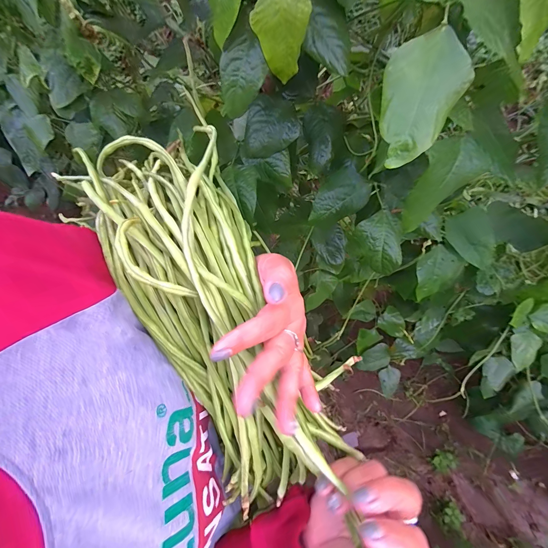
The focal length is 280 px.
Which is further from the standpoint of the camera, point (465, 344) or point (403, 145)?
point (465, 344)

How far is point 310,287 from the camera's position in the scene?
0.687 m

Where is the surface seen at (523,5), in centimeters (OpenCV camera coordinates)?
(19.0, -20.5, 21.5)

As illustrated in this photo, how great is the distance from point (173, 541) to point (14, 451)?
15.5 cm

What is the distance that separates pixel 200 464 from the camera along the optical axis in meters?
0.284

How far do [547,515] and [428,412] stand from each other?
55.7cm

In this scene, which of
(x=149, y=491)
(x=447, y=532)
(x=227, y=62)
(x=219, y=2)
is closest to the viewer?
(x=149, y=491)

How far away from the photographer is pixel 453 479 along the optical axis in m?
1.129

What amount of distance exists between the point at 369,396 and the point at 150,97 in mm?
1257

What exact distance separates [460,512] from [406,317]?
33.91 inches

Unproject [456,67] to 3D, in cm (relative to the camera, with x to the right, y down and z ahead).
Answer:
(13.9, -15.8, 21.5)

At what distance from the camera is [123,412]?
213 millimetres

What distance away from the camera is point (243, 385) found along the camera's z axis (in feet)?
0.644

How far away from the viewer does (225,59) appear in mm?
277

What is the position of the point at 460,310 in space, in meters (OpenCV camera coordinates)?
(0.398, 0.078, 0.600)

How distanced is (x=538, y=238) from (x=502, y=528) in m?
1.276

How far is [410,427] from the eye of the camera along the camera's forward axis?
113.9 centimetres

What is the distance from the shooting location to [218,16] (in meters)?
0.252

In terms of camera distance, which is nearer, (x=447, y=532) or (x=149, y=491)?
(x=149, y=491)

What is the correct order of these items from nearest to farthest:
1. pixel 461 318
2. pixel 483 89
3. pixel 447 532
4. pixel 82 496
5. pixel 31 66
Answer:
pixel 82 496
pixel 483 89
pixel 31 66
pixel 461 318
pixel 447 532

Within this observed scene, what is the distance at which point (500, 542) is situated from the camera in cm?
105.4

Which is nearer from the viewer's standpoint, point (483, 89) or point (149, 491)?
point (149, 491)

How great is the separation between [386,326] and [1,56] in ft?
3.406
